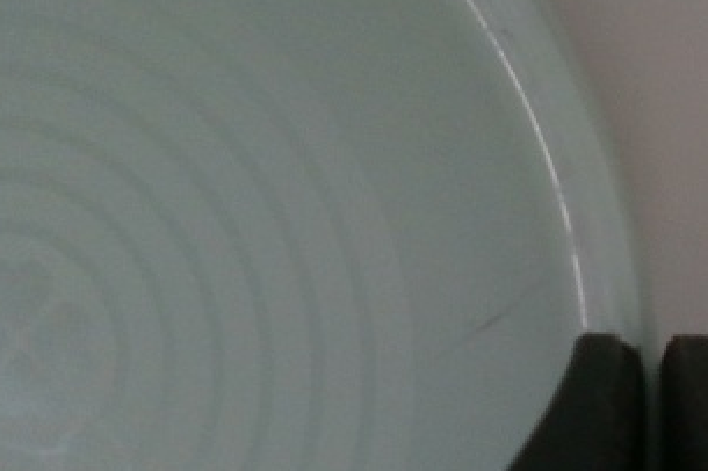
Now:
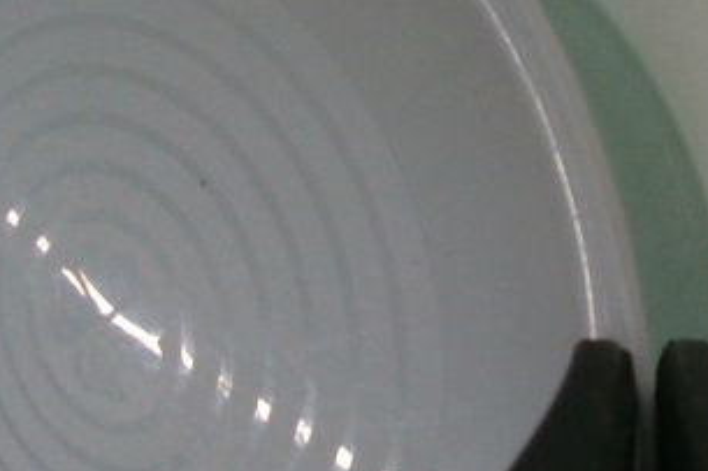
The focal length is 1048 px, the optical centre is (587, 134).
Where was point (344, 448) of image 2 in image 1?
out of view
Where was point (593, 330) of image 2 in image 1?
[525, 301]
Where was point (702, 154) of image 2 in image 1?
[649, 25]
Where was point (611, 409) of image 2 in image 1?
on the gripper
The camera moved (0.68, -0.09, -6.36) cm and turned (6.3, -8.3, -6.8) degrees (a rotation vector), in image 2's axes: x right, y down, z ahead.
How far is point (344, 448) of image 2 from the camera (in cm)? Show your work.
Match in image 1: out of view, so can't triangulate
Depth by eye ~ 15.9 cm
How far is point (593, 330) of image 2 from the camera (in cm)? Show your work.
Match in image 1: (525, 301)
Lens distortion: small
Without the rotation = (525, 301) rotated by (-6.3, 8.3, 6.8) degrees = (650, 422)
Shift in y = 422 - 330 = 92 px
Pixels from centre = 422 - 134 = 288 px
Depth = (focal length * move down - pixels from centre * move ahead) / shift = (1048 * (-0.09) - 288 * (-6.36)) / 92 = (-94.32 - (-1831.68)) / 92 = 1737.36 / 92 = 18.9 cm
